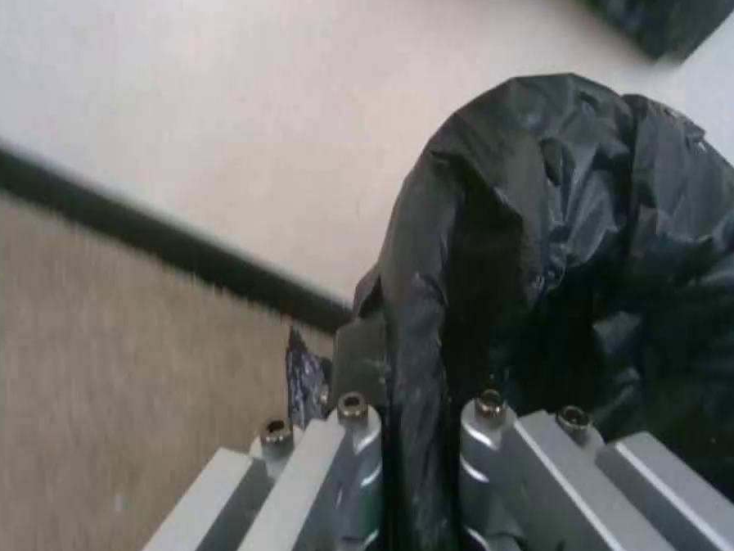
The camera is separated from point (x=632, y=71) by 37 centimetres.
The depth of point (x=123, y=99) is 43 centimetres.
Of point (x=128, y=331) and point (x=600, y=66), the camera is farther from point (x=128, y=331).
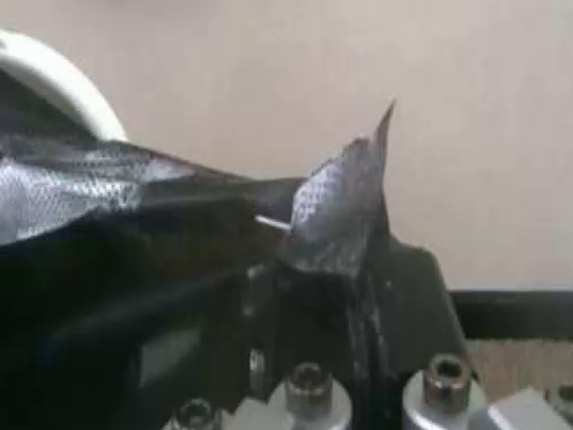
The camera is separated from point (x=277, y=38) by 50 centimetres.
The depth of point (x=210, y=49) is 52 centimetres.
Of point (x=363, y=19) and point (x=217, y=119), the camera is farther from point (x=217, y=119).
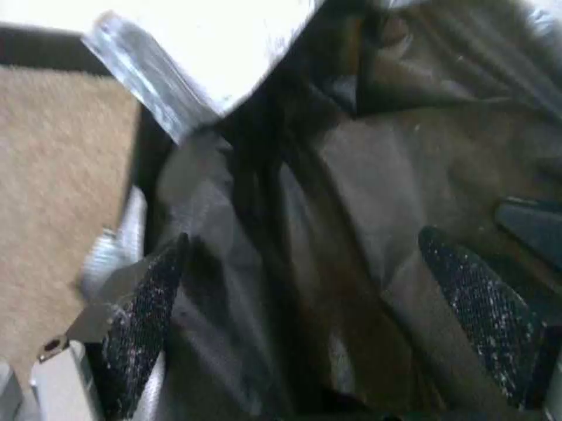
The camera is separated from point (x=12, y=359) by 31 centimetres.
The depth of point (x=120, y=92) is 45 centimetres.
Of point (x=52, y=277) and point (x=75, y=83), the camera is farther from point (x=75, y=83).
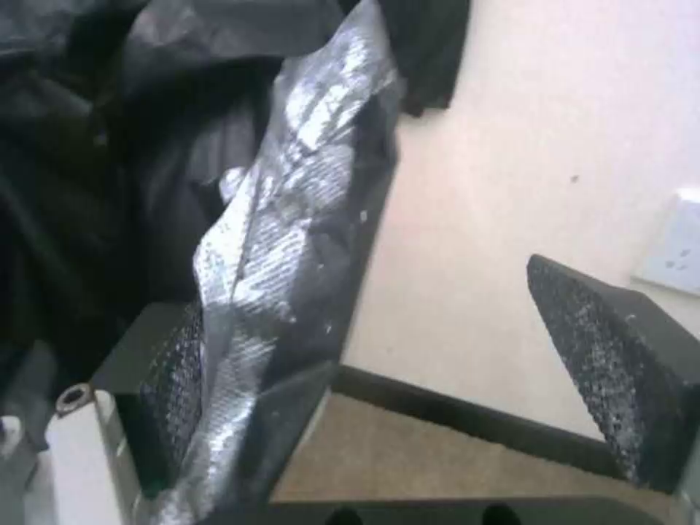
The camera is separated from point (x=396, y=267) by 54 centimetres.
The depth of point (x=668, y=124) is 38 centimetres.
